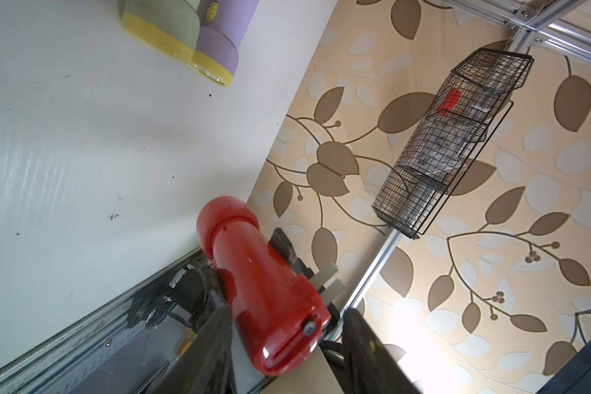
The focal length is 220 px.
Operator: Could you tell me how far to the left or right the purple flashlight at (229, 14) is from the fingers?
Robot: Left 5cm
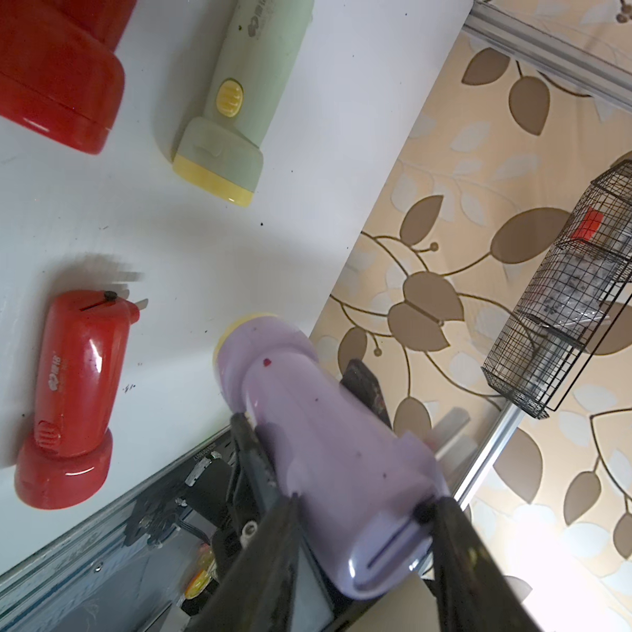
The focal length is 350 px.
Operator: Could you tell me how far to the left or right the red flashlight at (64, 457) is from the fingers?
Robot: Left 17cm
